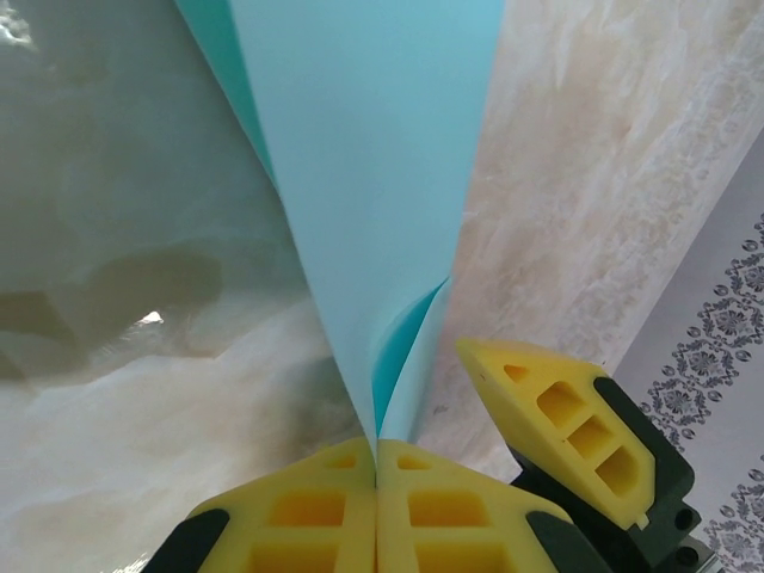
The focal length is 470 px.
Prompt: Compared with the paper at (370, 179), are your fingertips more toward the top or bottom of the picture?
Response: bottom

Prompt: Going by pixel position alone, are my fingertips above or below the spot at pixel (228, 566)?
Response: above

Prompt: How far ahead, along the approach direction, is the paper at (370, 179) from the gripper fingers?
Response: 1.8 in

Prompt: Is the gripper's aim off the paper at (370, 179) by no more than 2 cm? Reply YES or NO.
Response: NO

